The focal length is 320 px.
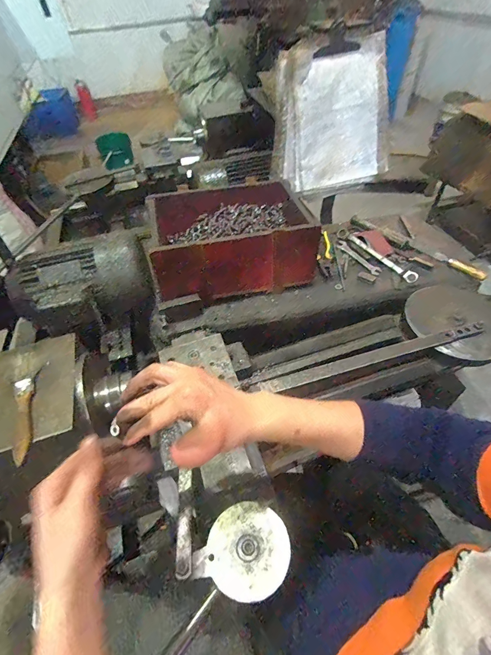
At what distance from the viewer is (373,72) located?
775 mm

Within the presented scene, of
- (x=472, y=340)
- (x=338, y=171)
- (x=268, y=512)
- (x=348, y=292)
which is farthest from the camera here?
(x=338, y=171)

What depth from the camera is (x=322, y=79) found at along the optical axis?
2.510 feet

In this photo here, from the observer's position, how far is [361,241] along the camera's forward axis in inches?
34.15

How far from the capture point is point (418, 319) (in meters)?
0.700

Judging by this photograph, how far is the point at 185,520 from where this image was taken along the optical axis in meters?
0.419

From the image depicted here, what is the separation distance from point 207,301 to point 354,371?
34.9cm

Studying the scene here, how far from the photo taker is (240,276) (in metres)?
0.761

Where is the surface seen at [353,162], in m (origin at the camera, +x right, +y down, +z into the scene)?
(0.291, -0.447, 0.878)

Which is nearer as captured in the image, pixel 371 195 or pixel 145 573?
pixel 145 573

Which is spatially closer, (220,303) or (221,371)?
(221,371)

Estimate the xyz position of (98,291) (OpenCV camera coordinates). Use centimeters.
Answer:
(-30.9, -7.6, 68.2)

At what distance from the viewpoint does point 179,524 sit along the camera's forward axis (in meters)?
0.413

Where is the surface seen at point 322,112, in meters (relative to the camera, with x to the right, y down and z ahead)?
(0.191, -0.531, 0.801)

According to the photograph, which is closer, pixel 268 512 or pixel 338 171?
pixel 268 512

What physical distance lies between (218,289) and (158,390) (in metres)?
0.467

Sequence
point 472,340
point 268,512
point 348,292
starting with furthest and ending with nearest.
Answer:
1. point 348,292
2. point 472,340
3. point 268,512

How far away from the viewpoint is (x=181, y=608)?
36.4cm

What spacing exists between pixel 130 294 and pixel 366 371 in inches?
20.42

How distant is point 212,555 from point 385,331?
1.731 ft

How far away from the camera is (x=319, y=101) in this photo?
787 millimetres

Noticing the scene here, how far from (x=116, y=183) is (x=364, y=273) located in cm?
99.0

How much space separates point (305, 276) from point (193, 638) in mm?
660
